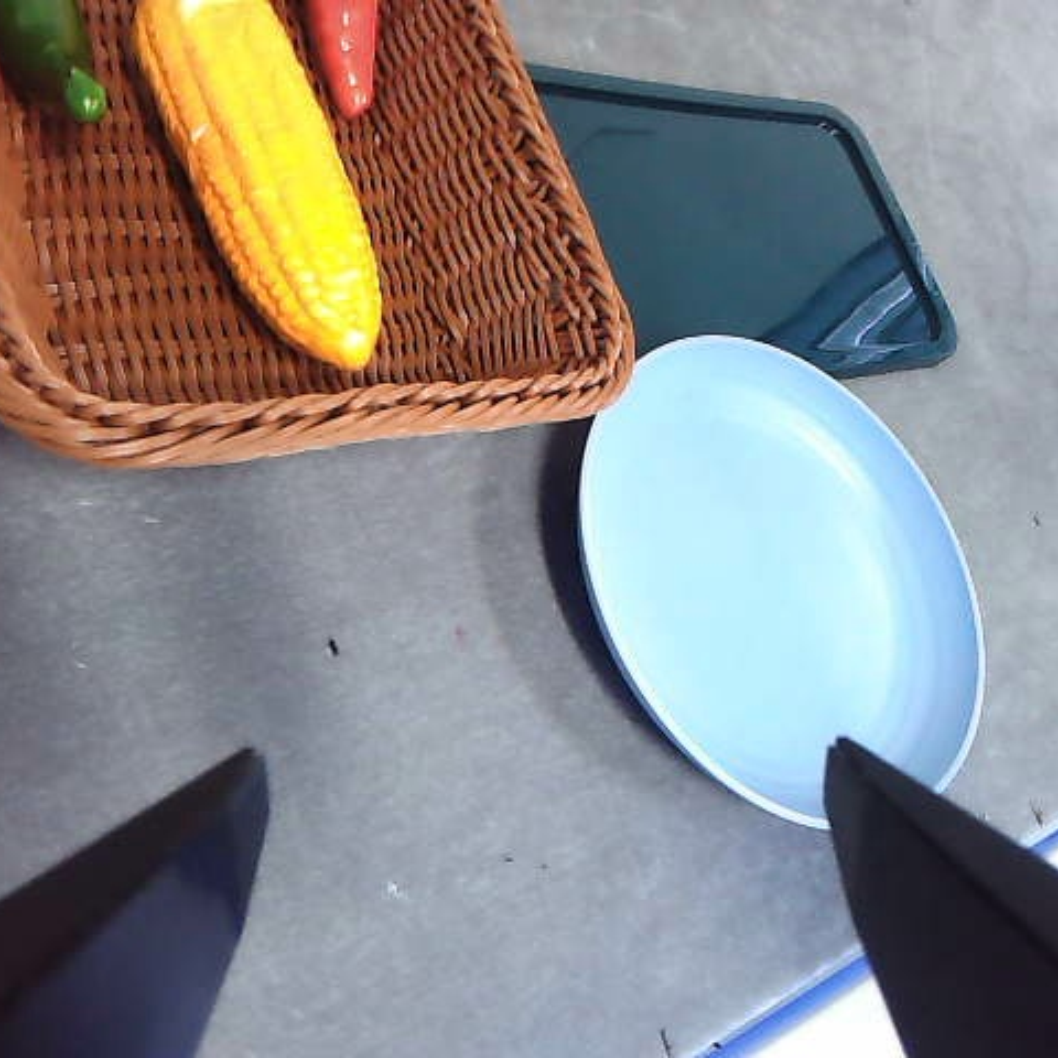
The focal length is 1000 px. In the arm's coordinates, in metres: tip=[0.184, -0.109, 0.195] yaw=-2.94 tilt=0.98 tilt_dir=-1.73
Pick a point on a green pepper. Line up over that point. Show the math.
Green pepper: pixel (45, 45)
Spot straight below the gripper: (234, 961)
Error right in the picture ≈ -0.104 m
Error up in the picture ≈ 0.238 m
Picture right, in the arm's axes = (cos(yaw), sin(yaw)) = (cos(-2.94), sin(-2.94)) = (-0.980, -0.200)
Picture up, in the arm's axes = (-sin(yaw), cos(yaw)) = (0.200, -0.980)
Move = error right × picture right + error up × picture up = -0.104 × (-0.980, -0.200) + 0.238 × (0.200, -0.980) = (0.150, -0.212) m
Goal = tip + move = (0.184, -0.109) + (0.150, -0.212) = (0.334, -0.321) m
Length of the move = √(0.150² + (-0.212)²) = 0.260 m
Lined up already (within 0.02 m)? 0.260 ≥ 0.02, so no
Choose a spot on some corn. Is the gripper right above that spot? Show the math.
Corn: pixel (263, 166)
Spot straight below the gripper: (234, 961)
Error right in the picture ≈ -0.039 m, ignoring height (the point only appears right of the landing spot because of the viewpoint)
Error up in the picture ≈ 0.205 m
Picture right, in the arm's axes = (cos(yaw), sin(yaw)) = (cos(-2.94), sin(-2.94)) = (-0.980, -0.200)
Picture up, in the arm's axes = (-sin(yaw), cos(yaw)) = (0.200, -0.980)
Move = error right × picture right + error up × picture up = -0.039 × (-0.980, -0.200) + 0.205 × (0.200, -0.980) = (0.079, -0.193) m
Goal = tip + move = (0.184, -0.109) + (0.079, -0.193) = (0.263, -0.302) m
Length of the move = √(0.079² + (-0.193)²) = 0.209 m
Lined up (within 0.02 m)? 0.209 ≥ 0.02, so no
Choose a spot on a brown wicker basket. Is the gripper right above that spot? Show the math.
Brown wicker basket: pixel (7, 331)
Spot straight below the gripper: (234, 961)
Error right in the picture ≈ -0.086 m
Error up in the picture ≈ 0.119 m
Picture right, in the arm's axes = (cos(yaw), sin(yaw)) = (cos(-2.94), sin(-2.94)) = (-0.980, -0.200)
Picture up, in the arm's axes = (-sin(yaw), cos(yaw)) = (0.200, -0.980)
Move = error right × picture right + error up × picture up = -0.086 × (-0.980, -0.200) + 0.119 × (0.200, -0.980) = (0.108, -0.099) m
Goal = tip + move = (0.184, -0.109) + (0.108, -0.099) = (0.292, -0.208) m
Length of the move = √(0.108² + (-0.099)²) = 0.147 m
Lined up (within 0.02 m)? 0.147 ≥ 0.02, so no
